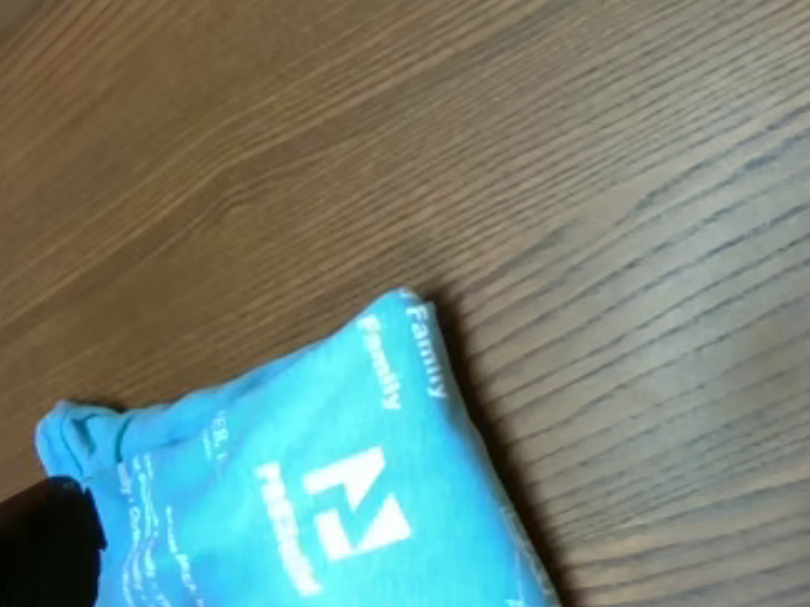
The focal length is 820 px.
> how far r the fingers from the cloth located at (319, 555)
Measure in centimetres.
Approx. 26.8 cm.
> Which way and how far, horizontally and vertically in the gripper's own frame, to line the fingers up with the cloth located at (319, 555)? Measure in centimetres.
Left by 6.6 cm; down by 19.2 cm.
